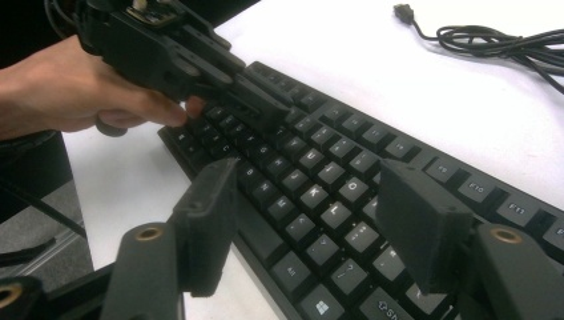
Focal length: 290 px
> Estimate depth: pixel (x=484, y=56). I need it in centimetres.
24.0 centimetres.
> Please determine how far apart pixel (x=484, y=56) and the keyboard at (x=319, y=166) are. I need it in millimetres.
177 millimetres.
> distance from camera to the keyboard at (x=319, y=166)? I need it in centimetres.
19.2 centimetres.
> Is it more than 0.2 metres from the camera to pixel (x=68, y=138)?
Yes.
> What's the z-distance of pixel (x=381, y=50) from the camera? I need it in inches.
11.5 inches.
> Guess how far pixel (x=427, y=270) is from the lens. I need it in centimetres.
7.2 centimetres.
